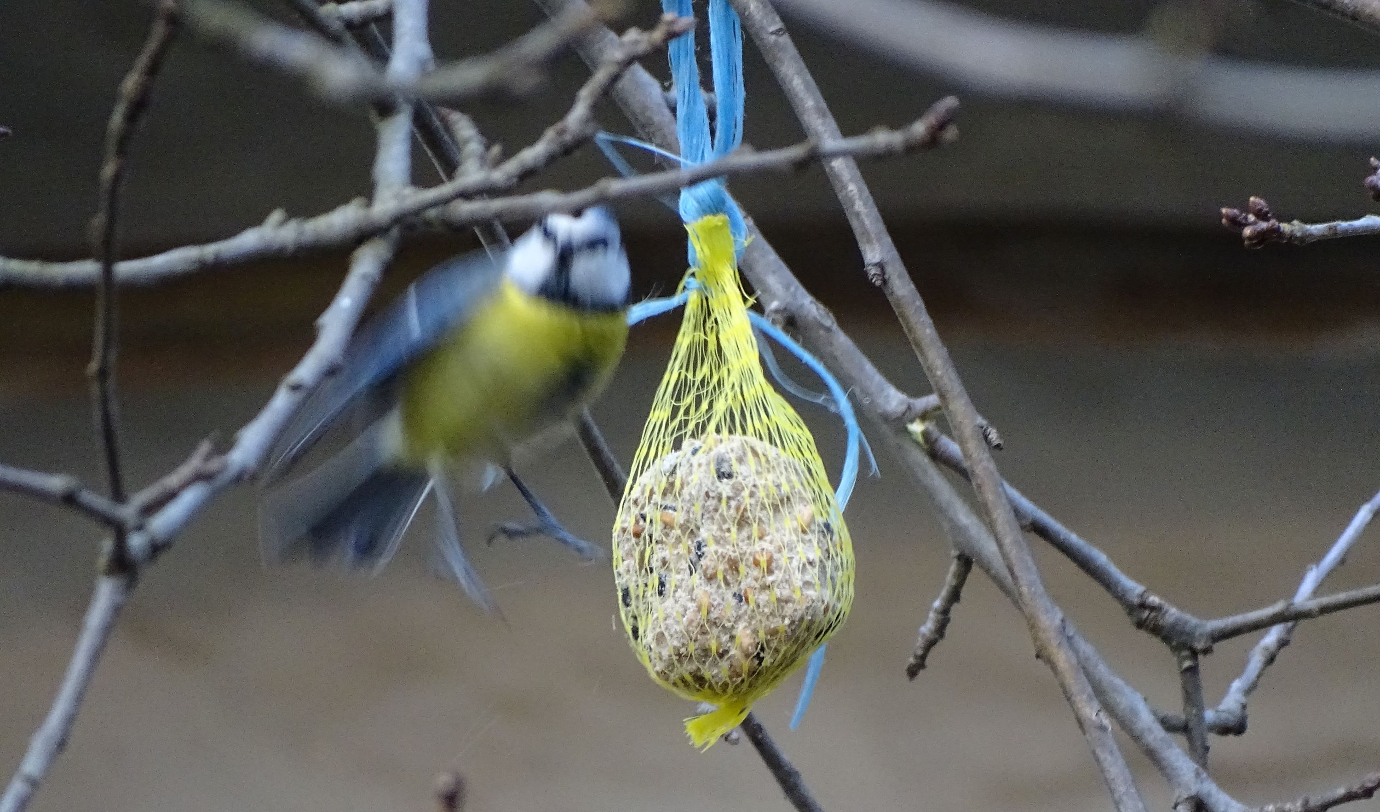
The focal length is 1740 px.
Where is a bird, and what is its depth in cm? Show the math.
Position in the image: (453, 398)
Endpoints: (271, 561), (618, 238)
Span in pixels = √((618 - 271)² + (561 - 238)²) = 474 px
Real span ≈ 12.7 cm
Depth = focal length · real span / span in pixels = 1740 · 12.7 / 474 = 46.6 cm
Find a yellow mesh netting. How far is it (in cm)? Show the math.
Position in the image: (725, 514)
Endpoints: (712, 216), (733, 725)
Span in pixels = √((733 - 712)² + (725 - 216)²) = 509 px
Real span ≈ 12.0 cm
Depth = focal length · real span / span in pixels = 1740 · 12.0 / 509 = 41.0 cm
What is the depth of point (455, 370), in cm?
46.7
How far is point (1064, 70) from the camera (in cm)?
24.1
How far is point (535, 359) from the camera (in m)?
0.460
